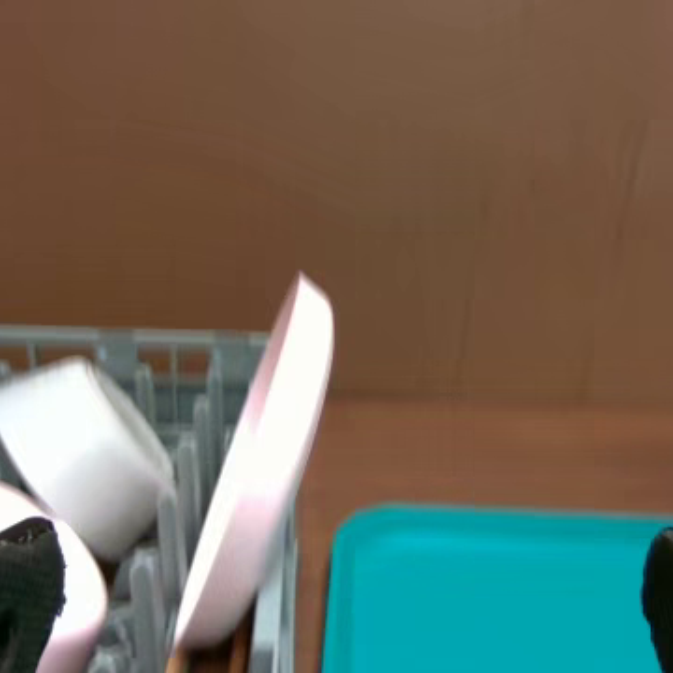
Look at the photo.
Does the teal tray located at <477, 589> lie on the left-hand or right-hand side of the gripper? right
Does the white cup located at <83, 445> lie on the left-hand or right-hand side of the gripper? left
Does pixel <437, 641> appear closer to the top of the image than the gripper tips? no
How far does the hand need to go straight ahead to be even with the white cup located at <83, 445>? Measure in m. 0.178 metres
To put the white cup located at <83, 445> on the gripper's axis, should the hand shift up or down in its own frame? down
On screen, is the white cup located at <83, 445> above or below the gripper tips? above
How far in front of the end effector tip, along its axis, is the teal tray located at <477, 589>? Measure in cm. 20.9 centimetres
